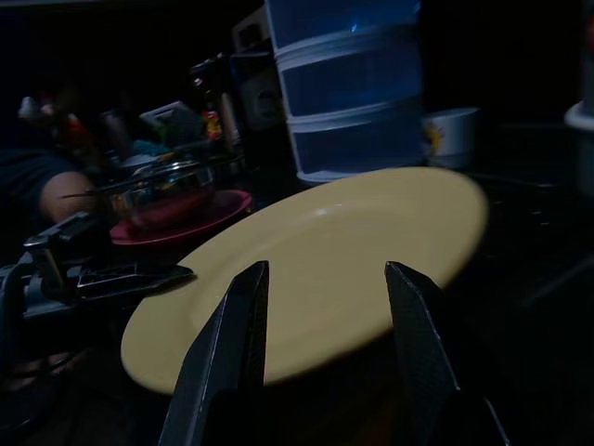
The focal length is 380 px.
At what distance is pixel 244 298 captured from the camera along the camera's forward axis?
0.09 meters

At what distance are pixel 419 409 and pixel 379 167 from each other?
535 millimetres

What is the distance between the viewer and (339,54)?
1.776ft

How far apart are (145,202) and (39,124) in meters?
0.85

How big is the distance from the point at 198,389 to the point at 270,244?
0.23m

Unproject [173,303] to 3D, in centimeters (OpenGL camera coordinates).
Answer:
(-8.3, -6.0, -24.9)

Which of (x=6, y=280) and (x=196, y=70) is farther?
(x=196, y=70)

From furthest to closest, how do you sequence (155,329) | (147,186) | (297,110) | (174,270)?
(297,110) > (147,186) > (174,270) > (155,329)

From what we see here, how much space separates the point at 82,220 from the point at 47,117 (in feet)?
3.38

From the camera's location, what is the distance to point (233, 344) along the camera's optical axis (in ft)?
0.24

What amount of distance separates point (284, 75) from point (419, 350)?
1.940 feet

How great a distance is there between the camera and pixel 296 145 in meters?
0.66

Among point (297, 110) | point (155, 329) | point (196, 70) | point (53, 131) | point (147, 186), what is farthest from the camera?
point (53, 131)

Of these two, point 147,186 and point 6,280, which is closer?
point 6,280

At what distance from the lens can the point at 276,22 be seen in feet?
1.96

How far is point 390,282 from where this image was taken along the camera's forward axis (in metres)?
0.11

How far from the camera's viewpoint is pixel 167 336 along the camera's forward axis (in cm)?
20.9

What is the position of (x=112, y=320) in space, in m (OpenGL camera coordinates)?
(-0.134, -0.078, -0.271)

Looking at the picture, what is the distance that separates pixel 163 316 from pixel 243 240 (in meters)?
0.10

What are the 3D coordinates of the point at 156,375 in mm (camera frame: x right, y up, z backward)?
(-65, -75, -171)

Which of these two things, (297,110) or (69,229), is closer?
(69,229)

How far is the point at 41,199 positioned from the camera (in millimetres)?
986

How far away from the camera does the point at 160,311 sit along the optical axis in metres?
0.24
